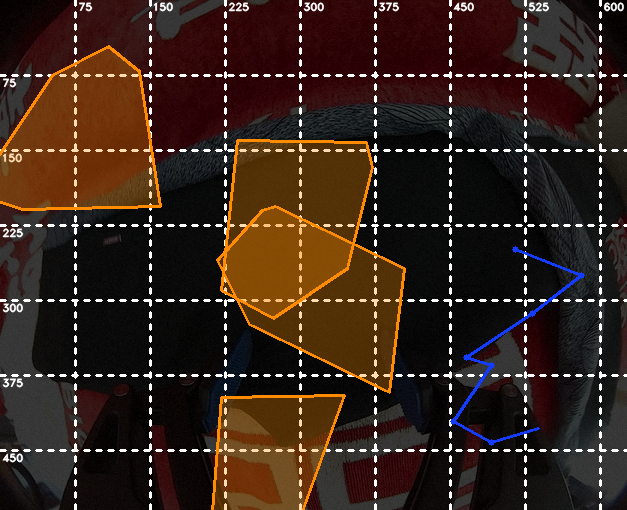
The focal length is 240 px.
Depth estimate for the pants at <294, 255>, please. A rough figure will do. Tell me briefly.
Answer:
14 cm, roughly.
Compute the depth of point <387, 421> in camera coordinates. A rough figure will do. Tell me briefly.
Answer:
11 cm or so.
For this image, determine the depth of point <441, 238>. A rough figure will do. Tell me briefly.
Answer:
Point <441, 238> sits about 13 cm away.
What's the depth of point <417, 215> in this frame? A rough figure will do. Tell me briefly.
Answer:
Roughly 13 cm from the viewpoint.
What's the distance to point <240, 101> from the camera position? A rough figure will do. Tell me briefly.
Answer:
It's 20 cm away.
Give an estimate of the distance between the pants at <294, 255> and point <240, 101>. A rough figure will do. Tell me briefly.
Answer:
About 18 cm apart.
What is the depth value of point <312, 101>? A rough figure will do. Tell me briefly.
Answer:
It's 20 cm away.
